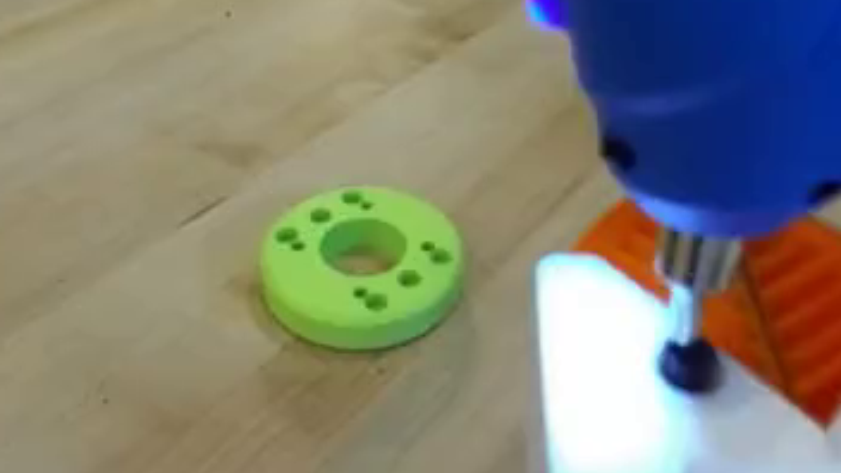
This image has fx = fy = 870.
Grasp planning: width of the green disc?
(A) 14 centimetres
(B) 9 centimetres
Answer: B
